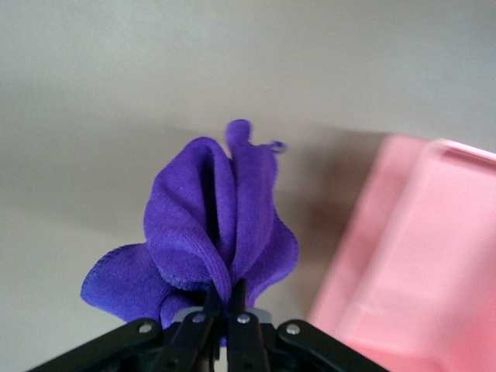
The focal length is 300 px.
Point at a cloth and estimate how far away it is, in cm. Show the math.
Position in the image: (214, 228)
Edge pixels: (149, 199), (271, 284)
Size in pixels = sqrt((271 - 149)^2 + (284 - 199)^2) = 149 px
Actual size: about 7.7 cm
Distance = focal length * actual size / size in pixels = 300 * 7.7 / 149 = 15.5 cm
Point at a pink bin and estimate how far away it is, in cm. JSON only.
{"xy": [407, 296], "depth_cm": 41.2}
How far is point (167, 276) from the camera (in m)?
0.14
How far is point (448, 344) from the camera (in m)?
0.44
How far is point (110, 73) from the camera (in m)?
0.32
